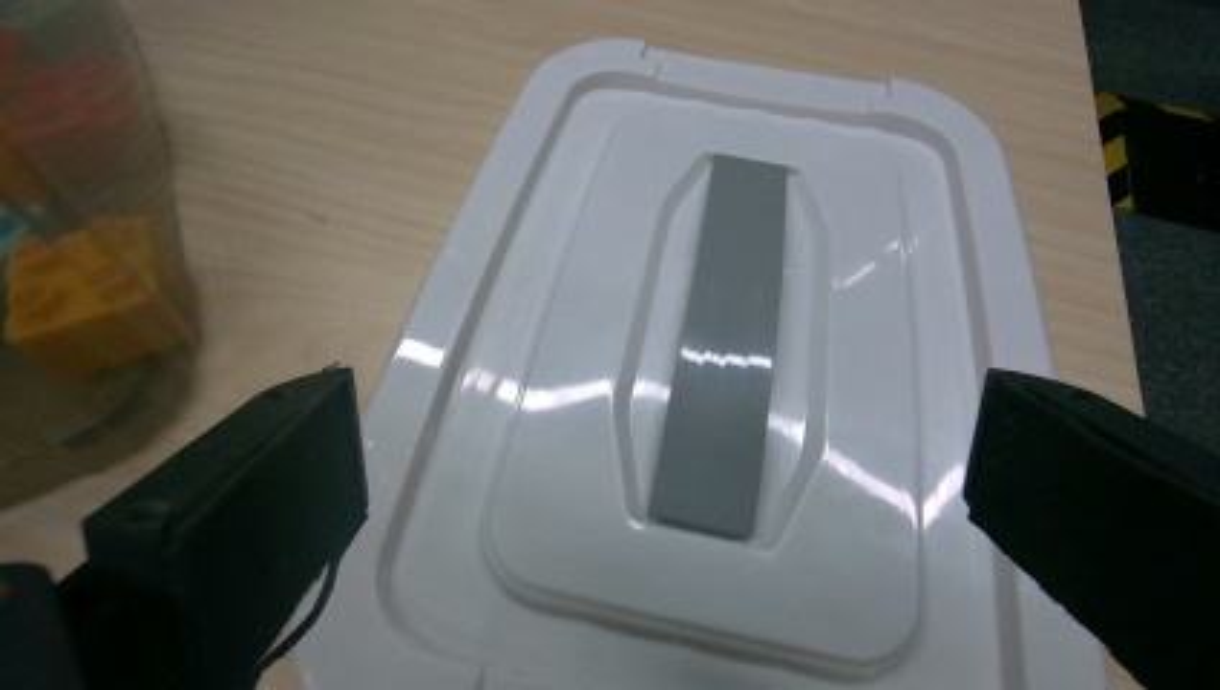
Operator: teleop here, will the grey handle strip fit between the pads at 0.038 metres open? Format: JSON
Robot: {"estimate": true}
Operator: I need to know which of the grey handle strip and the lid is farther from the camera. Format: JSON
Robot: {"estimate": "lid"}
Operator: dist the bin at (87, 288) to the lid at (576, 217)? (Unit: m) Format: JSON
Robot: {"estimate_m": 0.128}
